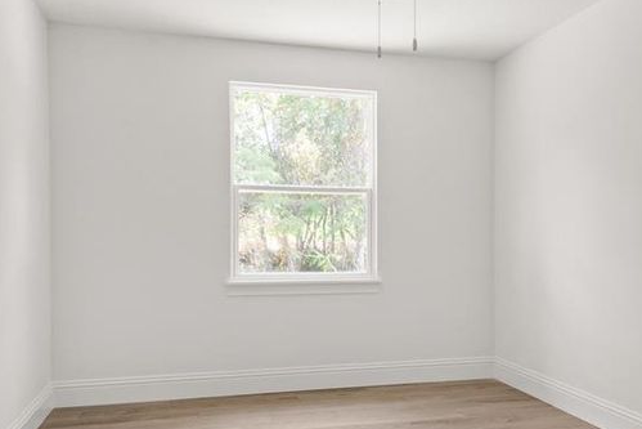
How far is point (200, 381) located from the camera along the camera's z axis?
4603mm

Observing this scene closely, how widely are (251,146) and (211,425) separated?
6.52 ft

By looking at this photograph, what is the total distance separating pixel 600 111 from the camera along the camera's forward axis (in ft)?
12.3

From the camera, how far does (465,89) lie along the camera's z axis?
200 inches

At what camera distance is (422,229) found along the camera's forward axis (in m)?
4.99

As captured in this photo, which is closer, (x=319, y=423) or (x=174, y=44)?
(x=319, y=423)

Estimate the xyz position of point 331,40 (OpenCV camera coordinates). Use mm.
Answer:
(84, -1232, 4659)

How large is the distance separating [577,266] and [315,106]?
224cm

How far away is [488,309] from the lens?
5.07 m

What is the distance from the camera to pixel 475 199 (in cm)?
508

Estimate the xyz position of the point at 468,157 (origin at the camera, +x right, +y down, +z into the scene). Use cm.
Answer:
(118, -45, 507)

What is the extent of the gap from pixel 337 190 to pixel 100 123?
1.69m

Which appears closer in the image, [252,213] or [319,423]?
[319,423]

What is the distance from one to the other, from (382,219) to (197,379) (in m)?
1.77

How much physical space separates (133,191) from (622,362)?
331 centimetres

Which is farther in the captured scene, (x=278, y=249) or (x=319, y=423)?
(x=278, y=249)

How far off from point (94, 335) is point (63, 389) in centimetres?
40

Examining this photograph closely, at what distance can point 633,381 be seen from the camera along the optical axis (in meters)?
3.39

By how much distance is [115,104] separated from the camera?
179 inches

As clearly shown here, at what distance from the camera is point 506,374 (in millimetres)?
4837

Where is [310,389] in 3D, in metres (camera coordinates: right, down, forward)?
(-0.07, 1.29, 4.75)
